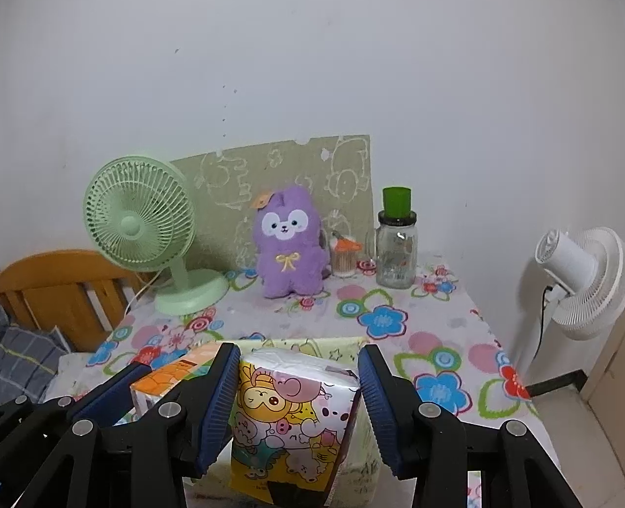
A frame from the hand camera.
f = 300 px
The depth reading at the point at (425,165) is sixty-one centimetres.
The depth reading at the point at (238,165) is sixty-two centimetres.
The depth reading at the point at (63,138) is fifty-seven centimetres.
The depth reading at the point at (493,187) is sixty-two centimetres.
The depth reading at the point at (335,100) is fifty-six centimetres.
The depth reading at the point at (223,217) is sixty-seven centimetres.
